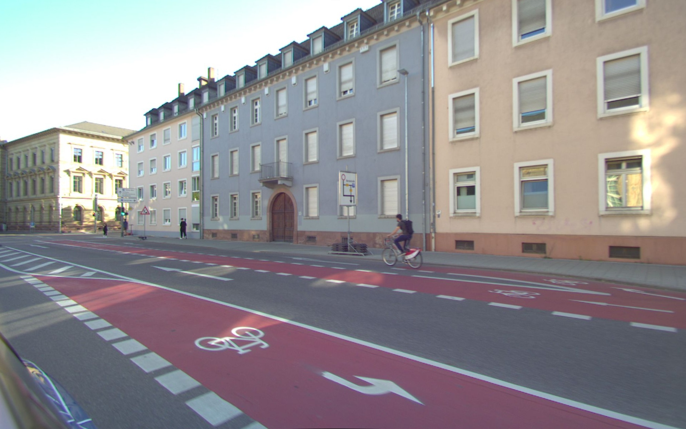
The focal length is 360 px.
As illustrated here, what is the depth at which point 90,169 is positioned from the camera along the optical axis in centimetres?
6097

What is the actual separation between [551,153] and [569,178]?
1138 mm

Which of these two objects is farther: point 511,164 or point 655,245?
point 511,164

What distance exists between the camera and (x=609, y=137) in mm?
12522

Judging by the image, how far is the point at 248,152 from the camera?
88.0 ft

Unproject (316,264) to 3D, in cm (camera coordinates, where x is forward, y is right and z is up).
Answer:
(1300, -77, -179)

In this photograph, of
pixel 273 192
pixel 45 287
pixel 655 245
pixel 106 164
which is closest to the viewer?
pixel 45 287

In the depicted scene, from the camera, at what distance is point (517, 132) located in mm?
14525

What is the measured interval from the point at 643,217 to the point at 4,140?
9457 centimetres

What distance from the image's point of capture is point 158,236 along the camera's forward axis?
36.9 metres

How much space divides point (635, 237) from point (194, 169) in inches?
1249

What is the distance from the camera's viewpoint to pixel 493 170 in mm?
15144

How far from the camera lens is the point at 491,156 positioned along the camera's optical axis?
599 inches

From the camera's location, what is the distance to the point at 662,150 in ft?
38.0

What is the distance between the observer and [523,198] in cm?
1457

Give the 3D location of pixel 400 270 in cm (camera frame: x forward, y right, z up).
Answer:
(1113, 196, -174)

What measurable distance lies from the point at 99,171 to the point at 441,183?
6461cm

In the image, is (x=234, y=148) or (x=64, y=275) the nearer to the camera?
(x=64, y=275)

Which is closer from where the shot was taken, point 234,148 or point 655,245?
point 655,245

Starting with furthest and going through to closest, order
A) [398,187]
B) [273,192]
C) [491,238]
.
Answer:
[273,192] → [398,187] → [491,238]

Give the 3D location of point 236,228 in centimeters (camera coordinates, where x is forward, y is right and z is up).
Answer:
(2785, -789, -115)

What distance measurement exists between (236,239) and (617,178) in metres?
23.6

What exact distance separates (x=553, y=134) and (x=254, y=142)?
19278mm
